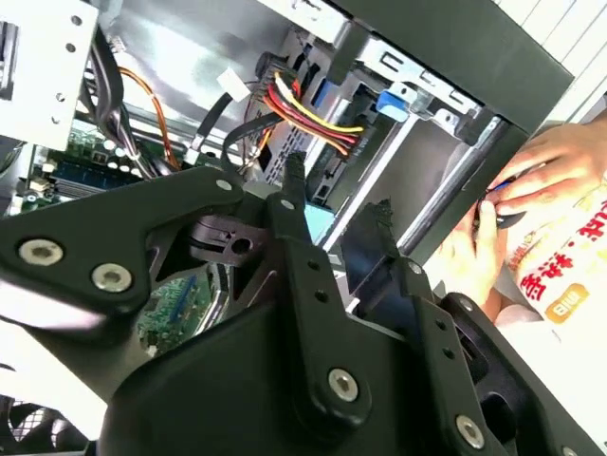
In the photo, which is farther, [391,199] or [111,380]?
[391,199]

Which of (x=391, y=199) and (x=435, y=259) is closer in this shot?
(x=391, y=199)

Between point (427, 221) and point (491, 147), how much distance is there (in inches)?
2.24

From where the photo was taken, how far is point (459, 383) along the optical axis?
76mm

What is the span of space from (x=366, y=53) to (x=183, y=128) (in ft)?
0.687

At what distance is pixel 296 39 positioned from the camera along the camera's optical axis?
283 mm

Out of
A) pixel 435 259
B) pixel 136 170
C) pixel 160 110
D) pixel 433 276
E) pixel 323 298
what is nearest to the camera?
pixel 323 298

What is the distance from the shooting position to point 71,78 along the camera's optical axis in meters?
0.144

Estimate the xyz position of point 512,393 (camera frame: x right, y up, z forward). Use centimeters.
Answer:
(5.2, -4.1, 9.2)

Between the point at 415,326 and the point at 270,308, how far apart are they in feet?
0.121

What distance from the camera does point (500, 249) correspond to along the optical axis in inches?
18.79

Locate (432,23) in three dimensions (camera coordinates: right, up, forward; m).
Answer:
(0.056, 0.087, 0.161)

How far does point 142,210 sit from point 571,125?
0.517 meters

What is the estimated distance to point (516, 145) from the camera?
215mm

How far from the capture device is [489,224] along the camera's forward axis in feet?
1.425

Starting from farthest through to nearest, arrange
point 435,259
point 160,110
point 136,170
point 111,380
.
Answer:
point 435,259 → point 136,170 → point 160,110 → point 111,380

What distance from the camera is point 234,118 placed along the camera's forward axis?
336mm

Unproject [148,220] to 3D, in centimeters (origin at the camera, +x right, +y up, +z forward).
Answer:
(-3.3, 0.1, 8.1)

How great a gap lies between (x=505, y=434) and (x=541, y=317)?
61.3 cm

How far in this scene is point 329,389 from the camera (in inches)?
2.41

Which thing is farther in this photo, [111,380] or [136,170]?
[136,170]

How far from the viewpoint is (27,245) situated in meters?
0.062

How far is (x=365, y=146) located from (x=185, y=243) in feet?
0.452
